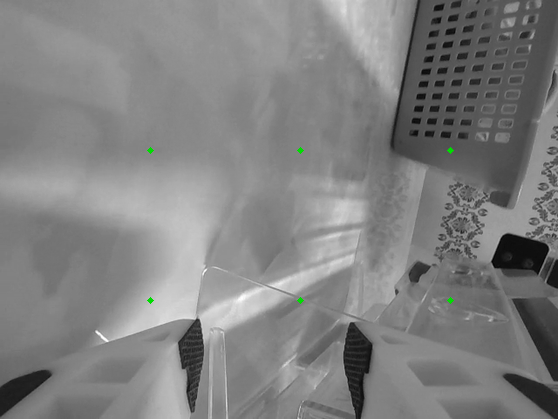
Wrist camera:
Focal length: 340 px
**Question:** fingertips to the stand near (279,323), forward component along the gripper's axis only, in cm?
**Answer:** 7.3

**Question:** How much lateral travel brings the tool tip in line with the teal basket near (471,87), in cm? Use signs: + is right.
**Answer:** +15.6

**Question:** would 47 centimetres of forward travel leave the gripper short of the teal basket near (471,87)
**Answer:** Nope.

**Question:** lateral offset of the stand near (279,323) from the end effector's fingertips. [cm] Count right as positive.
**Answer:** +0.2

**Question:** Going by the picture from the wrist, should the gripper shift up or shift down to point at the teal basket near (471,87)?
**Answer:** up

